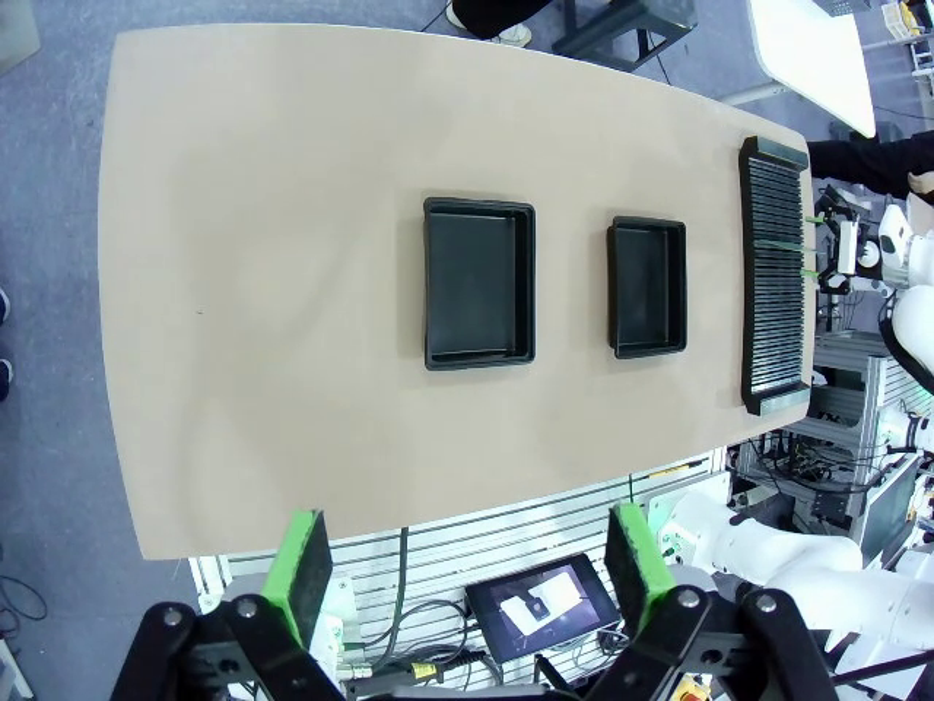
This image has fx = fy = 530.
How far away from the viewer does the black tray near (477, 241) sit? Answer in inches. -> 23.9 in
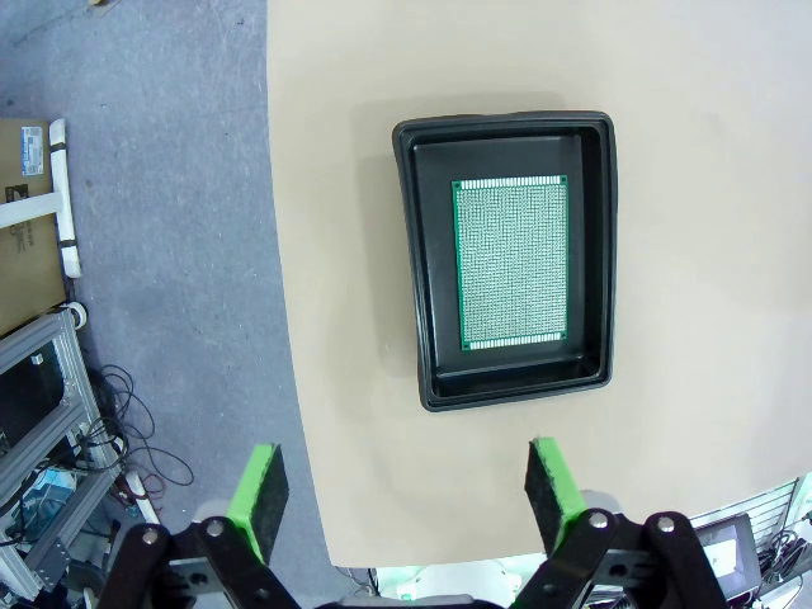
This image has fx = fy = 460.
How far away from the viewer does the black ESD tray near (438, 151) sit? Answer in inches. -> 11.0 in
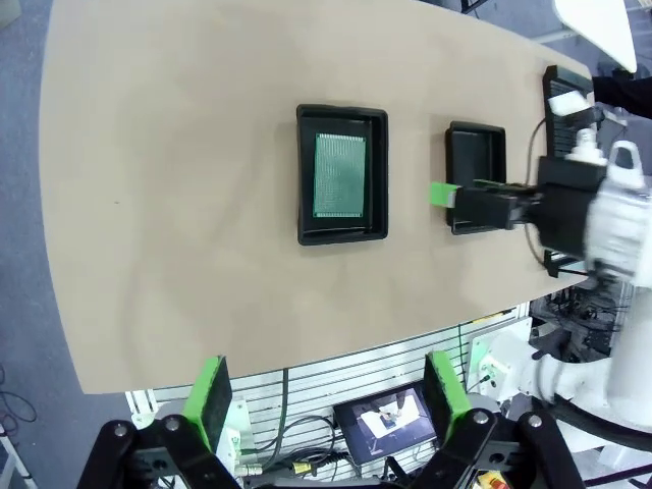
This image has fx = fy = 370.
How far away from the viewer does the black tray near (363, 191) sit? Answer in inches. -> 21.4 in
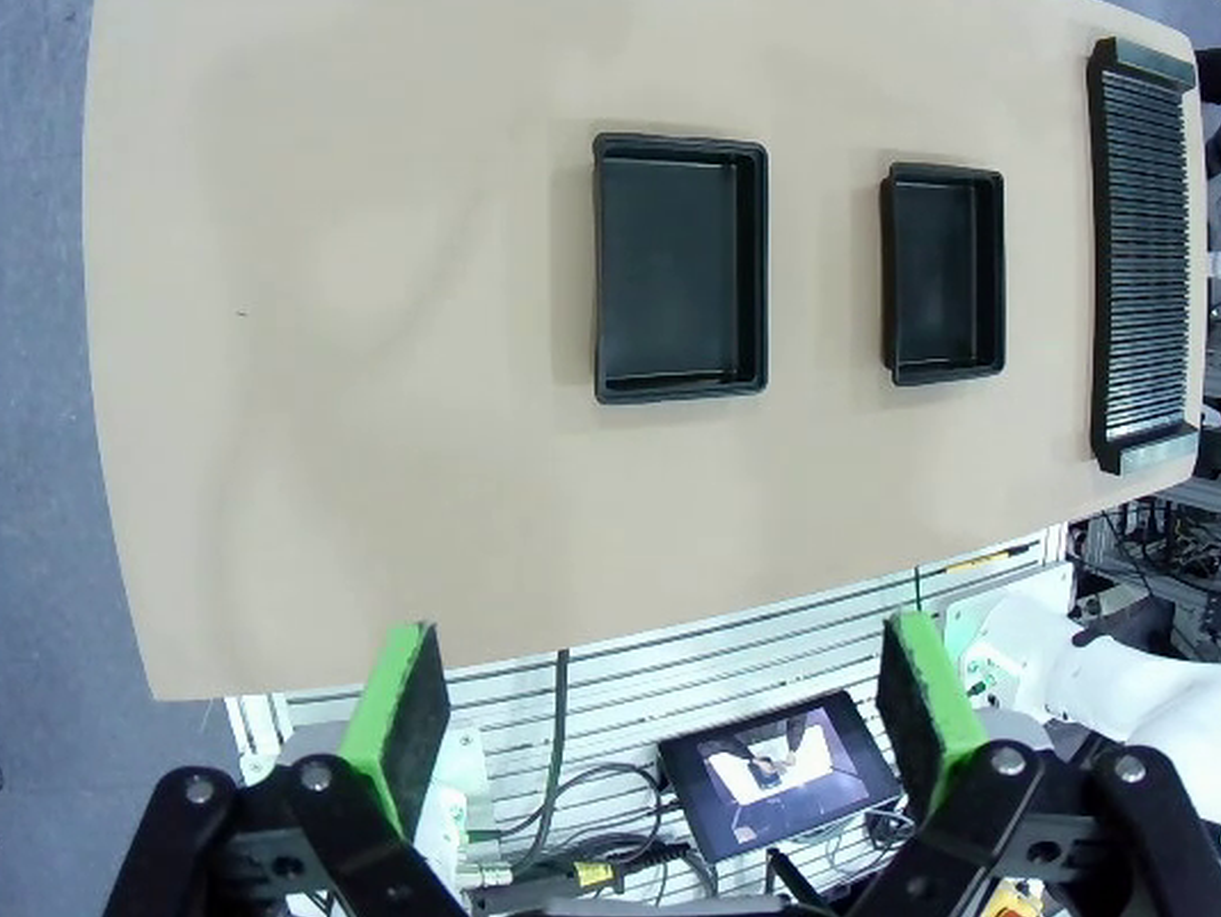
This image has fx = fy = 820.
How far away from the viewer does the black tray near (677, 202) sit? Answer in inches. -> 24.0 in
